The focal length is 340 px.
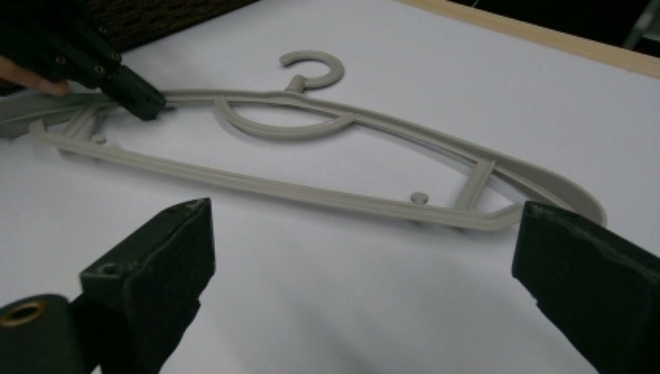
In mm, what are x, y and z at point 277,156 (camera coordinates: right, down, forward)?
(-37, -22, 246)

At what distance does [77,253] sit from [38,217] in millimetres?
48

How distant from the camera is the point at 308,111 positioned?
281mm

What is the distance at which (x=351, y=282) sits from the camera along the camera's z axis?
179mm

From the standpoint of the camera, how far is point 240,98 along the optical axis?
0.959ft

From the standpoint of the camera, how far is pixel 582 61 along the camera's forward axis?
1.042 feet

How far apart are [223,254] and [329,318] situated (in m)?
0.071

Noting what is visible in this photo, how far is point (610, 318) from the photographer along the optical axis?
6.6 cm

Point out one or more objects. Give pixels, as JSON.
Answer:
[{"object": "hanger", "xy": [312, 190]}]

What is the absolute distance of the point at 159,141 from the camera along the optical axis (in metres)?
0.265

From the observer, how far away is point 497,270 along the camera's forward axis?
0.179 m

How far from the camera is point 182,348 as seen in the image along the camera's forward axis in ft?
0.526

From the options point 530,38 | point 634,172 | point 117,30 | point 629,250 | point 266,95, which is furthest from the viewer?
point 530,38

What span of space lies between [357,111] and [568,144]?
0.156m

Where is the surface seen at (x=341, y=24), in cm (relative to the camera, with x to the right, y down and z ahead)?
(1.4, -18.8, 39.1)

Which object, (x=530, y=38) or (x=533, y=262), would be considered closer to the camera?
(x=533, y=262)

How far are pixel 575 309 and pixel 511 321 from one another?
0.101 meters

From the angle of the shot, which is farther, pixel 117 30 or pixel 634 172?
pixel 117 30
